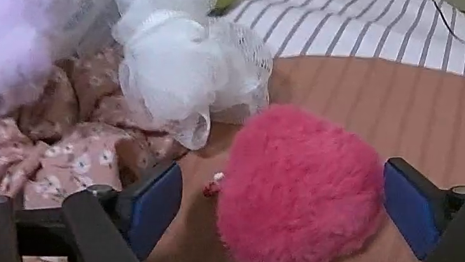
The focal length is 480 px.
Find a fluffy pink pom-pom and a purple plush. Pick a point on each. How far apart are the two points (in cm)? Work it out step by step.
Fluffy pink pom-pom: pixel (300, 200), depth ≈ 13.8 cm
Purple plush: pixel (0, 62), depth ≈ 13.5 cm
Difference across the image ≈ 10.6 cm
Depth difference = 13.8 − 13.5 = 0.3 cm
Distance = √(difference across the image² + depth difference²) = √(10.6² + 0.3²) = 10.6 cm
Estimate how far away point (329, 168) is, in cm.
14.3
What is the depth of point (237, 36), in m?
0.200
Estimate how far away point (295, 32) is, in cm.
27.2
